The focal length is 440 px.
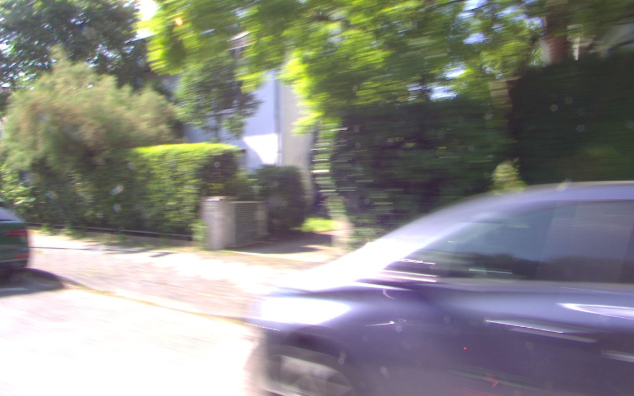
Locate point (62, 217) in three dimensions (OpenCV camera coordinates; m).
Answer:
(-7.82, 0.56, 13.74)

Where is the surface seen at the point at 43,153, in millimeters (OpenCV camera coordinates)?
(-7820, -1221, 12752)

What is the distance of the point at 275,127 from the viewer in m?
17.6

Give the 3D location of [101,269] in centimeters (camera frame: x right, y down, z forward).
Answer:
(-380, 121, 792)

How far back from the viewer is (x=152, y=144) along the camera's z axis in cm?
1156

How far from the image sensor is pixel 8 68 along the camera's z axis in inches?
647

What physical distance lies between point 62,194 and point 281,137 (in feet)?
25.4

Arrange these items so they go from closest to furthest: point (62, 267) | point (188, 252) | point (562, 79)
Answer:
point (562, 79), point (62, 267), point (188, 252)

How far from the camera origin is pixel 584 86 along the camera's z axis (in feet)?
19.4

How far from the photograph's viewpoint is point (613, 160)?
5.71m

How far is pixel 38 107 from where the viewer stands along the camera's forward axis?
1074cm

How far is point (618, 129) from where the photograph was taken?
5.71 m

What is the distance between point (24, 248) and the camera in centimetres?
739

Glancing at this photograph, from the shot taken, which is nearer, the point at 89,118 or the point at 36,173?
the point at 89,118

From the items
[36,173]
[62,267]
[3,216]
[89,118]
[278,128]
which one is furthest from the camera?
[278,128]

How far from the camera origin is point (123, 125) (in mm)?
12239

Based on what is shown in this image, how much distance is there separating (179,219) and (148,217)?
1.17 m

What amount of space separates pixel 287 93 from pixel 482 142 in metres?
12.1

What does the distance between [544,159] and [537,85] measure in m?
1.01

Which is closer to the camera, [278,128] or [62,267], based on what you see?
[62,267]

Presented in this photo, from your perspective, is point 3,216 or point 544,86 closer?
point 544,86

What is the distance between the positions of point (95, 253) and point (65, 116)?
12.8 ft

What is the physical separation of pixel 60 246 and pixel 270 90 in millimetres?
9676
